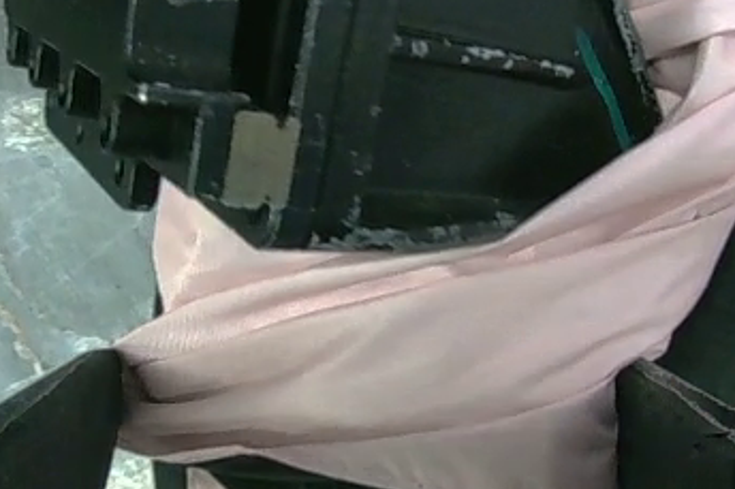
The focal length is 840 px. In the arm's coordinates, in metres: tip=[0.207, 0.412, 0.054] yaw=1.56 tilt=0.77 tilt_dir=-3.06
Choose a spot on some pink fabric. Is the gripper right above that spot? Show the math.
Pink fabric: pixel (368, 368)
Where the gripper would land: (356, 373)
Error right in the image ≈ 0.004 m
Error up in the image ≈ 0.007 m
Image right, in the arm's axes = (cos(yaw), sin(yaw)) = (cos(1.56), sin(1.56)) = (0.011, 1.000)
Image up, in the arm's axes = (-sin(yaw), cos(yaw)) = (-1.000, 0.011)
Move = error right × image right + error up × image up = 0.004 × (0.011, 1.000) + 0.007 × (-1.000, 0.011) = (-0.007, 0.004) m
Target = tip + move = (0.207, 0.412) + (-0.007, 0.004) = (0.200, 0.416) m
Length of the move = √((-0.007)² + 0.004²) = 0.008 m
Lined up (within 0.02 m)? 0.008 < 0.02, so yes
